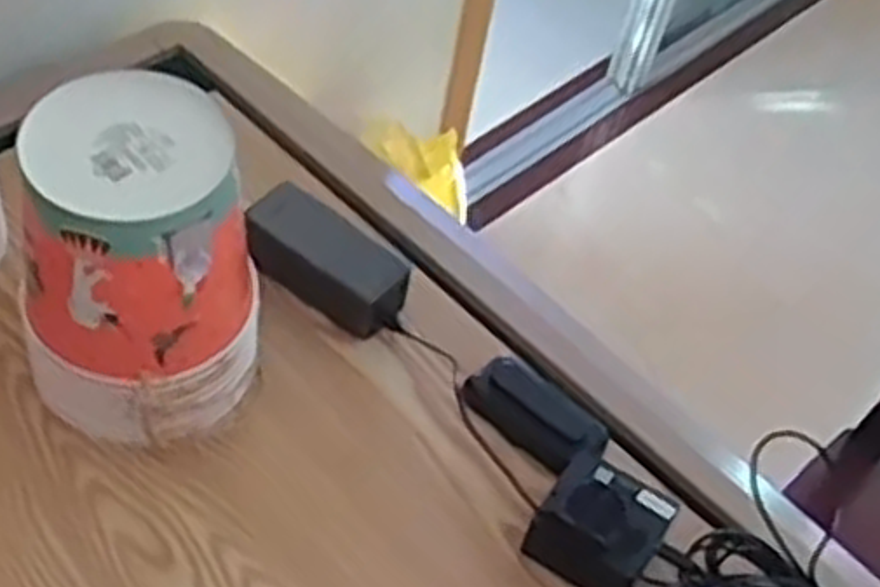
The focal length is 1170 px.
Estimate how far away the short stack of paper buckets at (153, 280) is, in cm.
78.1
